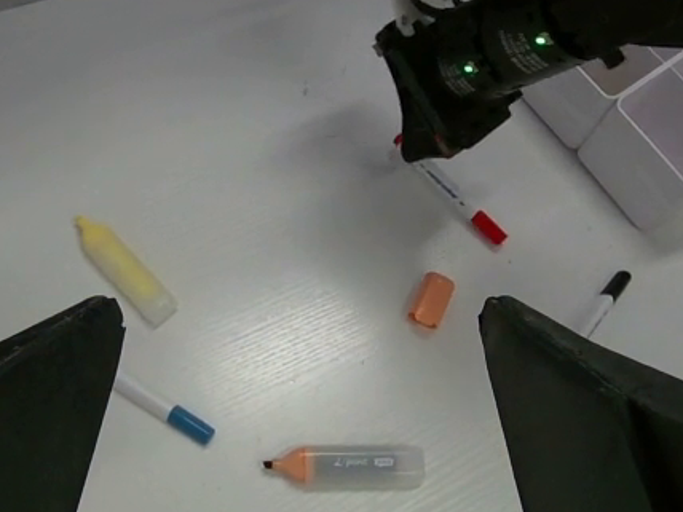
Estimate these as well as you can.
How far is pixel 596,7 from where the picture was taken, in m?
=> ~0.293 meters
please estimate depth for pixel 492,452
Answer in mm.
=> ~425 millimeters
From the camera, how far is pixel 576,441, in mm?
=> ~98 millimeters
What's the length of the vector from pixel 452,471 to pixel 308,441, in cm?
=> ~9.7 centimeters
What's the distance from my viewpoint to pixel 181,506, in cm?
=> ~38.0 centimeters
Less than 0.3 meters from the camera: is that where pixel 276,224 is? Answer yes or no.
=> no
